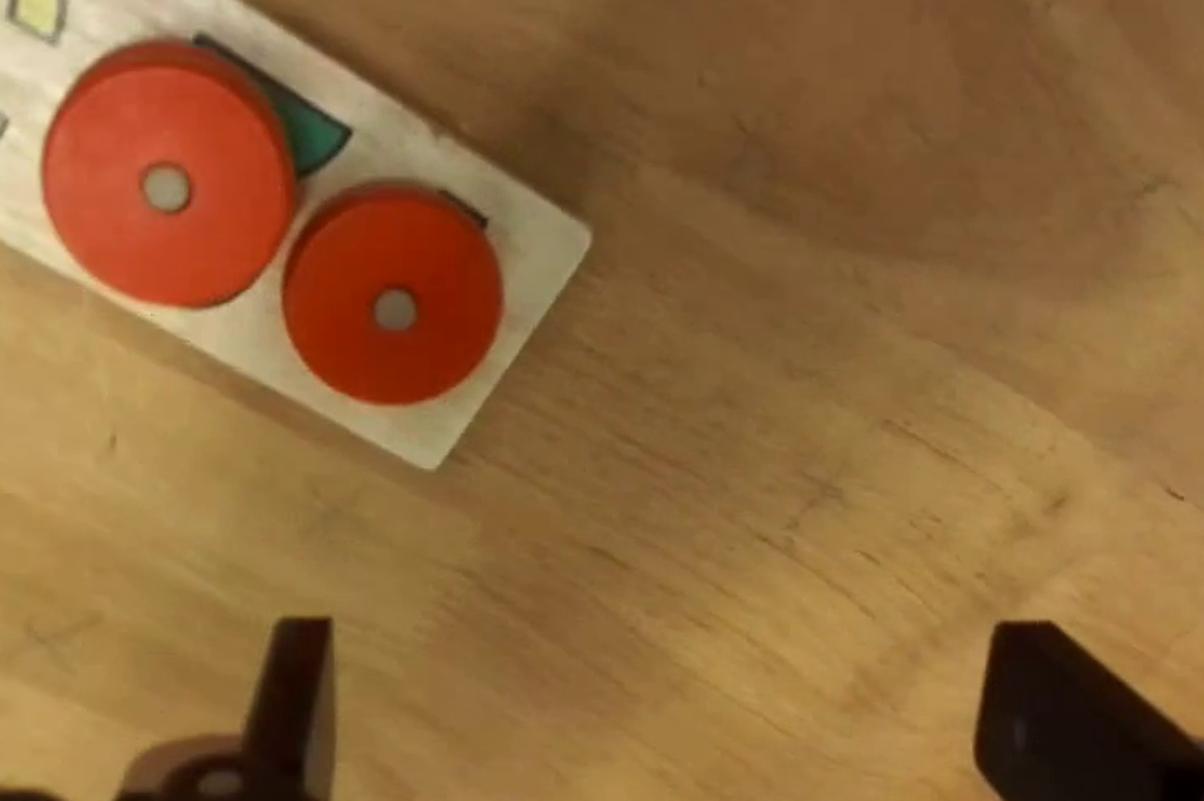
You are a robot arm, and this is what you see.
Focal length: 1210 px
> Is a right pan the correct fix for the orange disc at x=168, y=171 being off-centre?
no
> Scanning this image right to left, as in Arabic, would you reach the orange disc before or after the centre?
after
